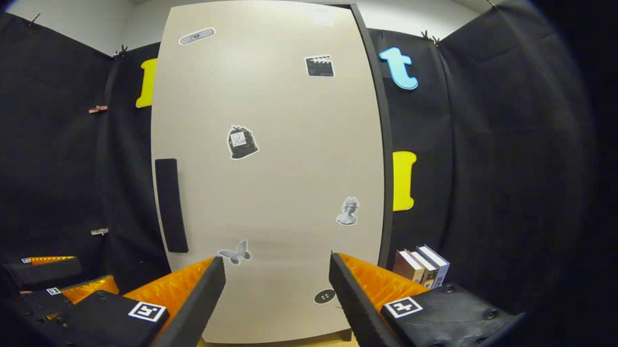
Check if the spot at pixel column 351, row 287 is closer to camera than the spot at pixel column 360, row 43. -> Yes.
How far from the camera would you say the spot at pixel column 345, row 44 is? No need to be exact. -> 290 millimetres.
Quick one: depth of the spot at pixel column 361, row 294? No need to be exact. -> 95 millimetres.
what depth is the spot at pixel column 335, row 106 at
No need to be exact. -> 292 millimetres.
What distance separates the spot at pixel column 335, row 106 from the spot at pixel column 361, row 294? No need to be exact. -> 265 millimetres.
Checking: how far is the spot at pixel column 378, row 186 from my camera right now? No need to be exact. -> 312 millimetres.
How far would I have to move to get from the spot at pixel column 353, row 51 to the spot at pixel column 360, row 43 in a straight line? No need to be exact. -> 29 millimetres.
